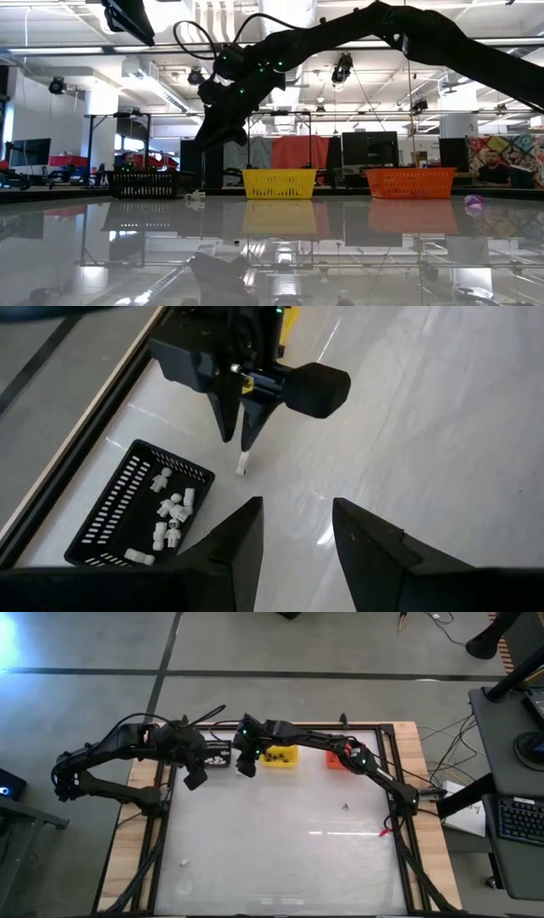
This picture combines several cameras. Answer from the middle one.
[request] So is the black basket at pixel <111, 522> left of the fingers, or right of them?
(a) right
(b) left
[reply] (b)
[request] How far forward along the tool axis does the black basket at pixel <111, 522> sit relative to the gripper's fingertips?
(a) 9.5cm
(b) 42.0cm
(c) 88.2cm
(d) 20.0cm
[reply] (d)
